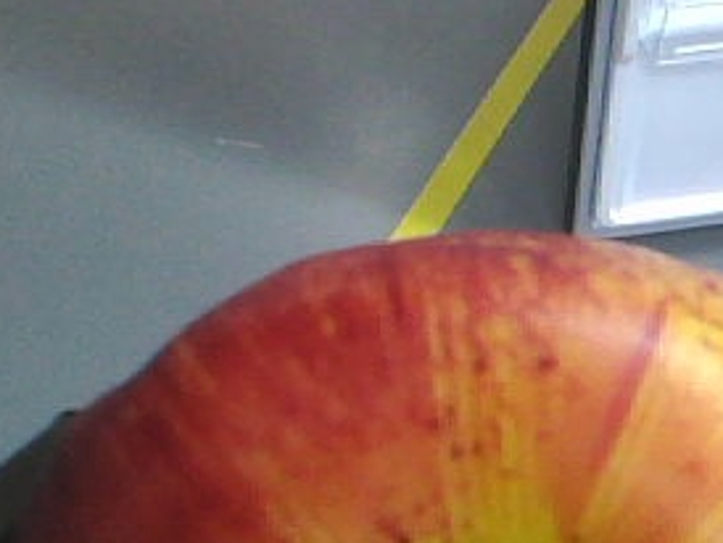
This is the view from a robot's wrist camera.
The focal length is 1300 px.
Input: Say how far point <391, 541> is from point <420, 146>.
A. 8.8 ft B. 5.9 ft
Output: B.
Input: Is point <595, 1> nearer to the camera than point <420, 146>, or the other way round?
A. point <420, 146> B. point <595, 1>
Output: B.
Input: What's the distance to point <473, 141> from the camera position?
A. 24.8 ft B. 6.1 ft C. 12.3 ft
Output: B.
